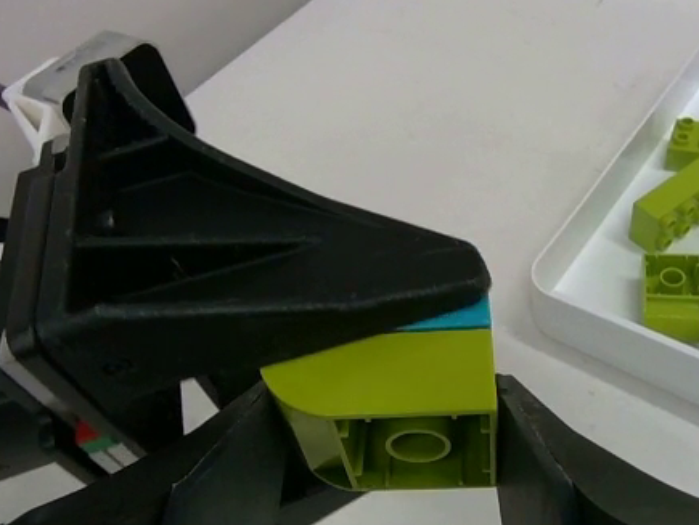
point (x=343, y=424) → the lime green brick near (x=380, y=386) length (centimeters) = 1.3
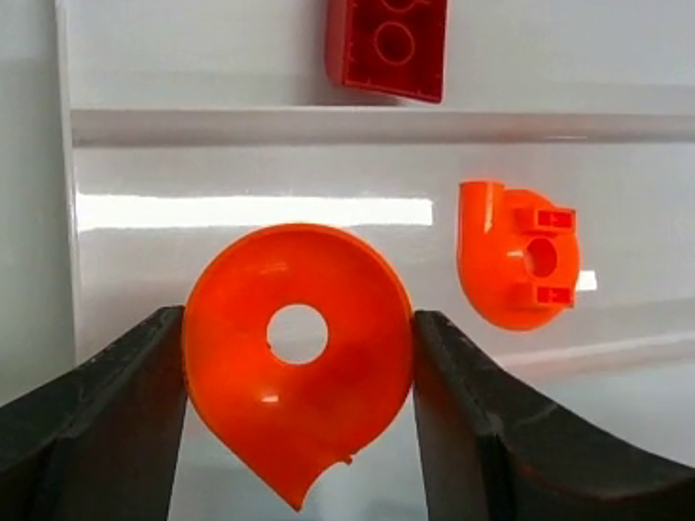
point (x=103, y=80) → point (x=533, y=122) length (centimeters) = 13.3
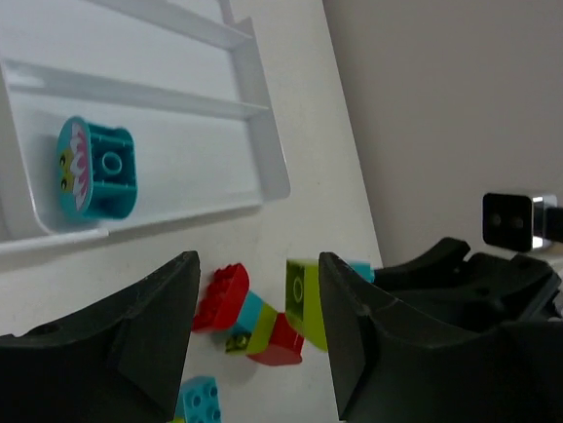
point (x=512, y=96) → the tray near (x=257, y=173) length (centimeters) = 44.5
